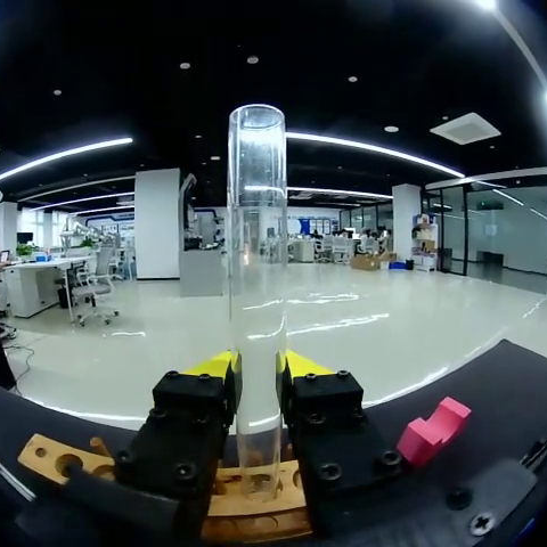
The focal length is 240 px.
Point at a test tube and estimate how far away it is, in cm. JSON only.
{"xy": [255, 162], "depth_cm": 8.6}
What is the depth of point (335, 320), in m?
2.693
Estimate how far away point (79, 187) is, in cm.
436.3
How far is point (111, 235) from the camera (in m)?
4.272
